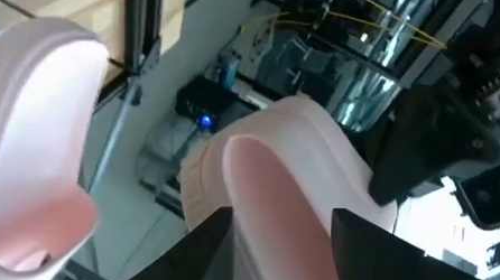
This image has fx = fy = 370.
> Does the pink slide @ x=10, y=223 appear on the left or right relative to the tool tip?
left
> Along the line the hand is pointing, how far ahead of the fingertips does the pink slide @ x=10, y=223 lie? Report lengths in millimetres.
roughly 105 mm
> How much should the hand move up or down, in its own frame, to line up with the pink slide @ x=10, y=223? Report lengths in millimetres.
down by 63 mm
